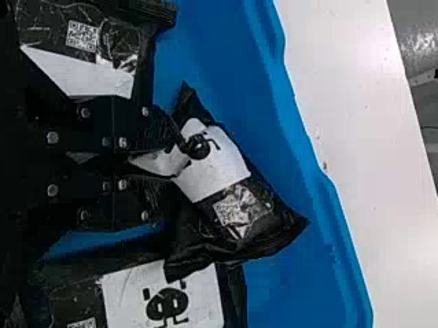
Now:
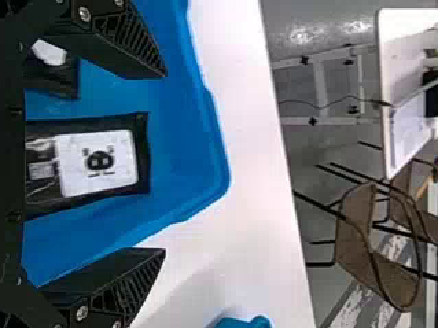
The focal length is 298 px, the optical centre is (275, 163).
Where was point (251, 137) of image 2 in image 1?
[393, 213]
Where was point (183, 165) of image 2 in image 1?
[294, 281]
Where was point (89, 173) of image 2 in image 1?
[154, 325]
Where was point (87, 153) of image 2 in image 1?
[149, 294]
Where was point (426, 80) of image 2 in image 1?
out of view
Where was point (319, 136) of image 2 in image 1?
out of view
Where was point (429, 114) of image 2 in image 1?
out of view
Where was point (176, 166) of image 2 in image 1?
[284, 280]
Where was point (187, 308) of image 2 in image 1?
out of view
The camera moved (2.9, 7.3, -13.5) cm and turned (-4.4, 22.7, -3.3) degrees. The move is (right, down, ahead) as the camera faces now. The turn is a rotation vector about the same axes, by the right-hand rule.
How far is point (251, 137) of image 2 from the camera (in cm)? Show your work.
Match in image 1: (393, 213)
Lens distortion: small
Without the rotation = (393, 213) rotated by (4.4, -22.7, 3.3) degrees = (267, 190)
Shift in y = 190 − 137 = 53 px
Pixels from centre = 190 − 163 = 27 px
Depth = (focal length × move down − pixels from centre × move ahead) ÷ shift = (298 × 7.3 − 27 × (-13.5)) ÷ 53 = (2175.4 − (-364.5)) ÷ 53 = 2539.9 ÷ 53 = 47.9 cm
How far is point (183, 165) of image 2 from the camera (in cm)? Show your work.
Match in image 1: (294, 281)
Lens distortion: small
Without the rotation = (294, 281) rotated by (4.4, -22.7, 3.3) degrees = (167, 259)
Shift in y = 259 − 165 = 94 px
Pixels from centre = 259 − 163 = 96 px
Depth = (focal length × move down − pixels from centre × move ahead) ÷ shift = (298 × 7.3 − 96 × (-13.5)) ÷ 94 = (2175.4 − (-1296)) ÷ 94 = 3471.4 ÷ 94 = 36.9 cm
